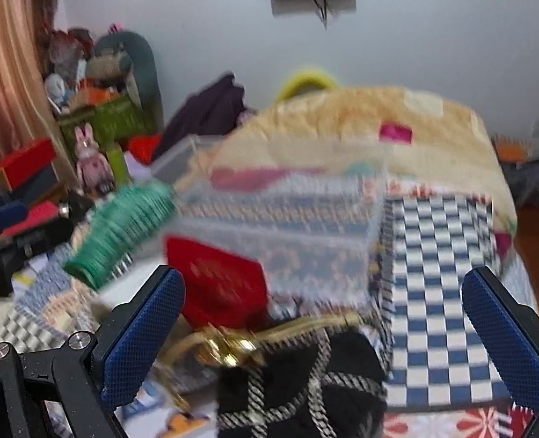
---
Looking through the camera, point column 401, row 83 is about 56.4 in away.
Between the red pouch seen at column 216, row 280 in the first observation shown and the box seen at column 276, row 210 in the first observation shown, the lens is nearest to the red pouch.
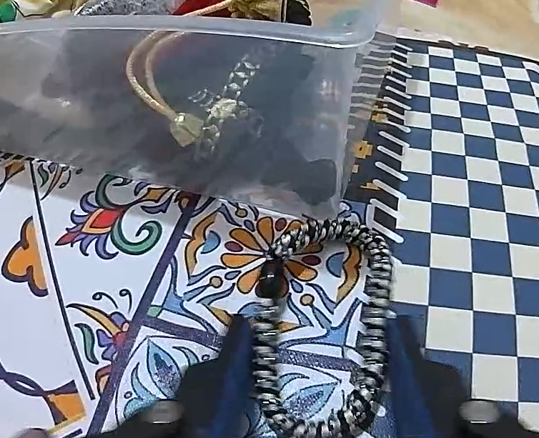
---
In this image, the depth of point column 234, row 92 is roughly 4.7 in.
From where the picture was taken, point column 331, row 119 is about 4.6 in away.
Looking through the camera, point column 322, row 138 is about 4.9 in away.
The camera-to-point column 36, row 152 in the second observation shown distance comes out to 7.5 in.
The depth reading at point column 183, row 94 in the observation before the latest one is 70.8 in.
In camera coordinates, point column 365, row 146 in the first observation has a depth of 13.0 in.
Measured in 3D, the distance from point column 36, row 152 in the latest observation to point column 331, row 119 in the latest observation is 5.8 in.
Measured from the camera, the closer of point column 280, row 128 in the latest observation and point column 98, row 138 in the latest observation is point column 280, row 128 in the latest observation.
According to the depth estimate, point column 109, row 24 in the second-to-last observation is 64.8 in from the camera.
